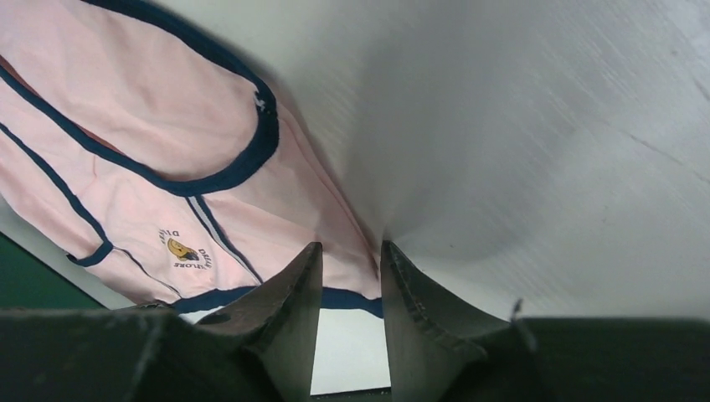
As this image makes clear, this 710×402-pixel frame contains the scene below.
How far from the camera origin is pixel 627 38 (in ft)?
0.247

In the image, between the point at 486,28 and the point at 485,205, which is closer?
the point at 486,28

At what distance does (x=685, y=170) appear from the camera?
0.287ft

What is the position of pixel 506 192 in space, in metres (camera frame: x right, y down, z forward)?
(0.047, -0.002, 0.111)

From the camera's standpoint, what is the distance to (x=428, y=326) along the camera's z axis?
65 millimetres

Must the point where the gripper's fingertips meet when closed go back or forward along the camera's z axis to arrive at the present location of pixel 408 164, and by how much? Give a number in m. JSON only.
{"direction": "back", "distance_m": 0.031}

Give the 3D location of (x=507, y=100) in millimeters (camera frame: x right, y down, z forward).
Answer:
(40, -25, 93)

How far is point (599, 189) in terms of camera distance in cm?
9.9

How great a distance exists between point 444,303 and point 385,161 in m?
0.054

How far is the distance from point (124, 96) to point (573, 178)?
16.2 cm

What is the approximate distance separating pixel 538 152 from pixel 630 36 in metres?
0.032

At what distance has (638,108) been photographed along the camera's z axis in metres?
0.083

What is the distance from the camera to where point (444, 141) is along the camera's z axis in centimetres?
10.8

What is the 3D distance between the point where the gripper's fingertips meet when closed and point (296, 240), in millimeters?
26

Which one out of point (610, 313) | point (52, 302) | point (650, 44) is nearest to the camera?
point (650, 44)

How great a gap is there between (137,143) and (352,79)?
0.111 meters

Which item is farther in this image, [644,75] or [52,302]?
[52,302]

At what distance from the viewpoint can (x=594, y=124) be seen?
8.9 cm

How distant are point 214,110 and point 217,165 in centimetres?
2.5

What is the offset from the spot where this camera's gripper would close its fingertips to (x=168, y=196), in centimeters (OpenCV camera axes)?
(-9.3, -1.9, 3.4)

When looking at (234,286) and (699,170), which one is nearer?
(699,170)

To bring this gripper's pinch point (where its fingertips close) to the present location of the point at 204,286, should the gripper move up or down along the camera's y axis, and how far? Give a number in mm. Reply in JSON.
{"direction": "down", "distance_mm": 42}

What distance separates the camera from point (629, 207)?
9.9 centimetres

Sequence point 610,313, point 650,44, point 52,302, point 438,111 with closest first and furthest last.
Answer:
point 650,44 < point 438,111 < point 610,313 < point 52,302

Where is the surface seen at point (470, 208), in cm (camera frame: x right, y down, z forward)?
(3.9, 0.3, 12.0)

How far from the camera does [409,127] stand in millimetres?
109

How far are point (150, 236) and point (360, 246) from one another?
15.0 cm
